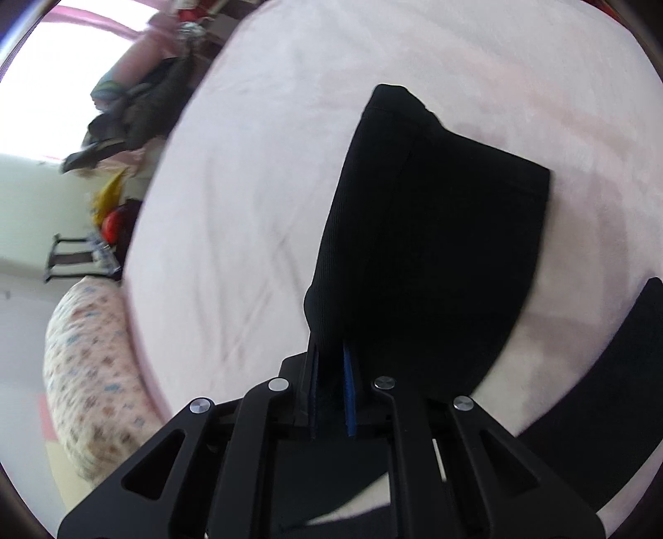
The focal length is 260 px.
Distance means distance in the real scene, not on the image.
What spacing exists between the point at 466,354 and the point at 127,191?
2.089 m

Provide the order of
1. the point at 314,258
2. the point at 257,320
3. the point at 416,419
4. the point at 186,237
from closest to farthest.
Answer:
the point at 416,419 < the point at 314,258 < the point at 257,320 < the point at 186,237

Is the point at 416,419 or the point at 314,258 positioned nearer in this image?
the point at 416,419

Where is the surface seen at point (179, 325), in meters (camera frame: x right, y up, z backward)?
(-0.276, -0.101, -0.404)

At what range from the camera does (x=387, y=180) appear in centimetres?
13.0

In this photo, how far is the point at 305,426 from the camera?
0.064 metres

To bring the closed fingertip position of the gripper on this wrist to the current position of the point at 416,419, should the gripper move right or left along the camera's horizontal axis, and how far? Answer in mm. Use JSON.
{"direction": "right", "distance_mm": 23}

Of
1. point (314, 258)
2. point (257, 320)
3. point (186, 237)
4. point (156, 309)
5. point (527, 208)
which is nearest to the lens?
point (527, 208)

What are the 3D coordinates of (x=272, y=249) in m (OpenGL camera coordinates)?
(-0.064, 0.022, -0.277)

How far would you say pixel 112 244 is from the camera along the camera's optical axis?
105.2 centimetres

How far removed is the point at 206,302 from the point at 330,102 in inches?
12.70

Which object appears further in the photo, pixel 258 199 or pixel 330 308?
pixel 258 199

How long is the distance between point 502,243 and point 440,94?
147mm

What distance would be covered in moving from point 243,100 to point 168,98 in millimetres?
823

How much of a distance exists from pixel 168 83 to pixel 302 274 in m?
1.169

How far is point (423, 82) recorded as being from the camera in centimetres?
18.4

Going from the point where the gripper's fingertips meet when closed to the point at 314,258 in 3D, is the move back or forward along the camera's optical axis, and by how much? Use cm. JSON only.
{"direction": "forward", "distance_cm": 11.3}

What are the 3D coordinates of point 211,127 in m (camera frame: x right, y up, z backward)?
(-0.240, 0.289, -0.420)

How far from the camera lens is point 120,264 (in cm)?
107.5

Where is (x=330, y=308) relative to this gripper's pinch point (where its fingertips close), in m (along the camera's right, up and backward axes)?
(-0.001, 0.017, 0.000)

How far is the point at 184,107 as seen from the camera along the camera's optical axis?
869 mm

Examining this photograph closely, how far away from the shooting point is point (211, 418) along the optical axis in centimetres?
6.2

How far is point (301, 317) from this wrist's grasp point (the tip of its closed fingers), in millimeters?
120

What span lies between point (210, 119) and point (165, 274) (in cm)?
34.4

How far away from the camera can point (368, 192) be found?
0.425 ft

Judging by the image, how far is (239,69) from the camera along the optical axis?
39.9 centimetres

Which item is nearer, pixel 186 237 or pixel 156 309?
pixel 186 237
